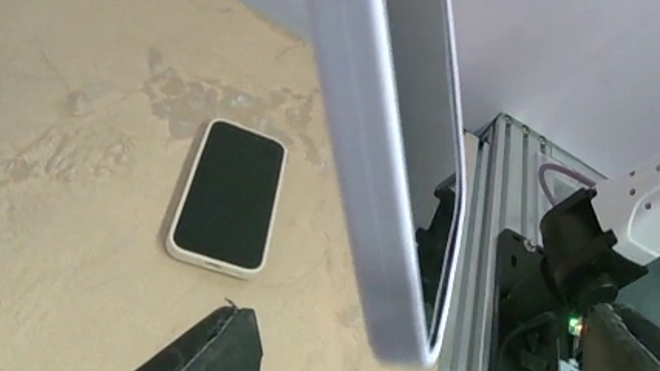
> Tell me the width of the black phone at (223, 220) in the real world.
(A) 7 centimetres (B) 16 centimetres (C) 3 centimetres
(A)
